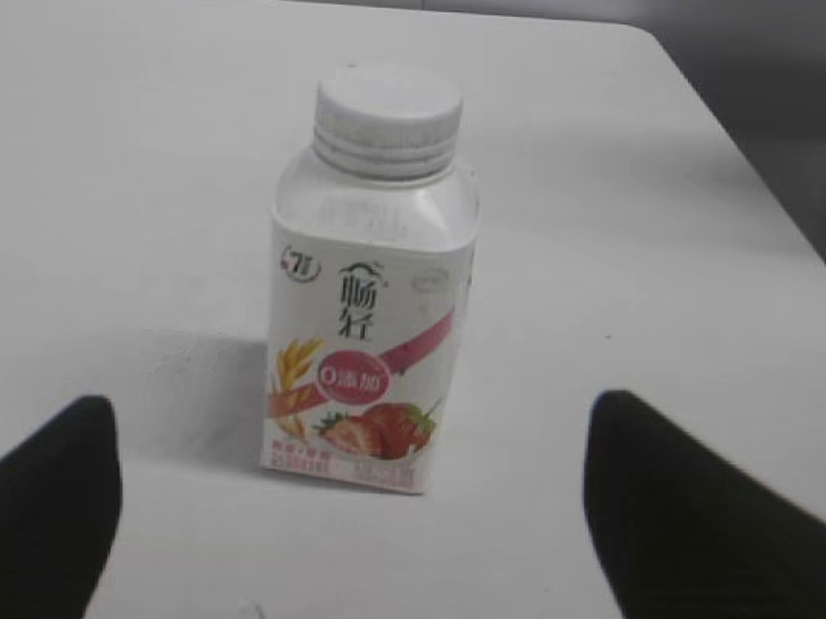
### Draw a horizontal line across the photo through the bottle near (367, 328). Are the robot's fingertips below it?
yes

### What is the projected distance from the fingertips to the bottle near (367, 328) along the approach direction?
8.4 centimetres

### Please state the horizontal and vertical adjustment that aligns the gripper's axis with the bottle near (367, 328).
right by 0.5 centimetres; down by 2.5 centimetres

